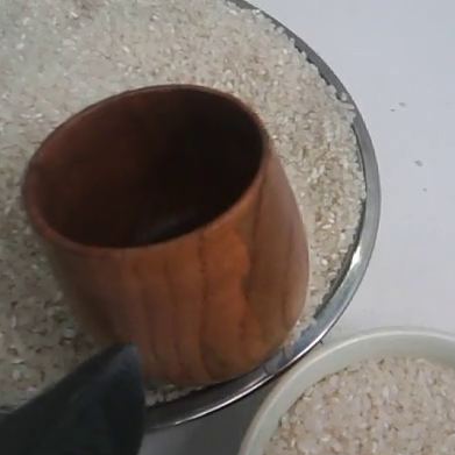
Q: width of the cup in cm? Return JSON.
A: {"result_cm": 6.6}
Q: Camera-wise, the cup or the bowl, which is closer? Return JSON.
A: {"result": "cup"}
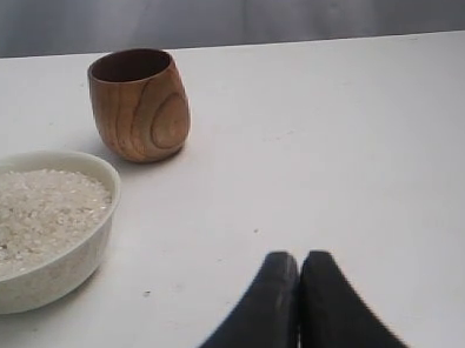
Q: width of the barrel-shaped reddish-brown wooden cup in cm? Return JSON.
A: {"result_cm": 7.4}
